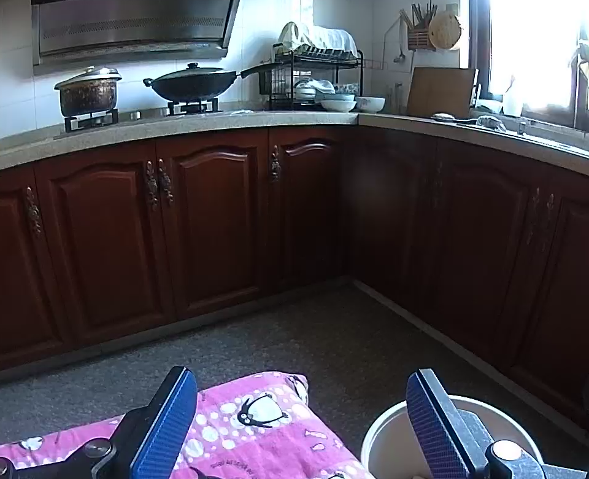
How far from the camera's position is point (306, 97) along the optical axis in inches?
66.87

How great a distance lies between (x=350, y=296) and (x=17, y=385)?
4.785 feet

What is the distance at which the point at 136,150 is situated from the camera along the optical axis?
1089mm

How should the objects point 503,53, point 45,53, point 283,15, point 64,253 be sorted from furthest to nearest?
1. point 283,15
2. point 503,53
3. point 45,53
4. point 64,253

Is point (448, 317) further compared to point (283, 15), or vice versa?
point (283, 15)

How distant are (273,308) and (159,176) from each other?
74.8 centimetres

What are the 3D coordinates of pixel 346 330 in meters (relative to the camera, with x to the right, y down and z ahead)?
(0.207, 0.353, 1.449)

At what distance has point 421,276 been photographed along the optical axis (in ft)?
4.43

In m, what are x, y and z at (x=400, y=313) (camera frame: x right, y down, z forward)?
(0.445, 0.305, 1.525)

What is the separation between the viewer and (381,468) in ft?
1.68

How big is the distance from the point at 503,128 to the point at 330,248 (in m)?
0.88

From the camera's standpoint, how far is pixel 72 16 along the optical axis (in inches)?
45.03

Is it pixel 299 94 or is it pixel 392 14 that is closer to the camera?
pixel 299 94

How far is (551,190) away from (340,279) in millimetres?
1066

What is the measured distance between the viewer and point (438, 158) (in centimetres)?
117.2

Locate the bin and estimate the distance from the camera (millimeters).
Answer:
[370,435], 449 millimeters

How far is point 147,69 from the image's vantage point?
4.875 ft

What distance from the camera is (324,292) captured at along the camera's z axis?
171.0 cm
